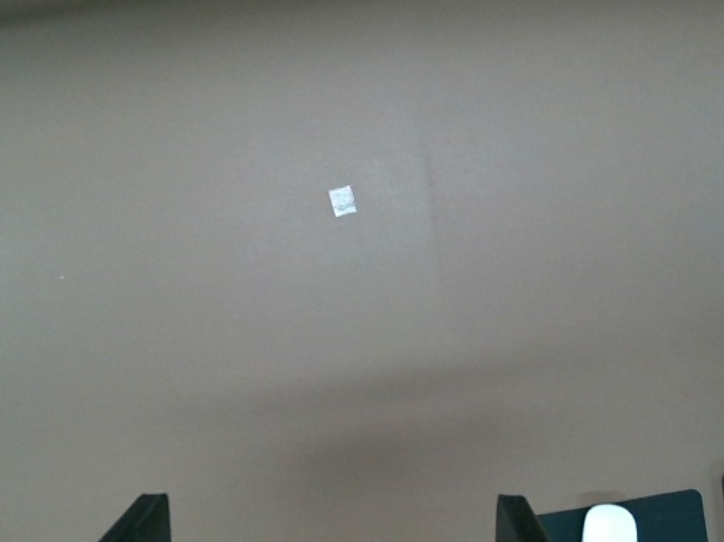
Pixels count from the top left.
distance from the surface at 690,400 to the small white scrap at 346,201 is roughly 17 in
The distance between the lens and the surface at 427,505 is 24 in.
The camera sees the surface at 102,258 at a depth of 24 in.
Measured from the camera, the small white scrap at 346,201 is 24 in away.
